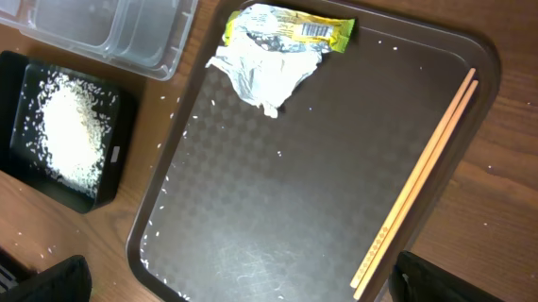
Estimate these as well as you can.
### Give the horizontal offset in the image from the fingertips to the brown serving tray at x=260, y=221.
Should be 0.028 meters to the right.

### Tell me the distance from the viewpoint to the brown serving tray.
Maybe 0.364 meters.

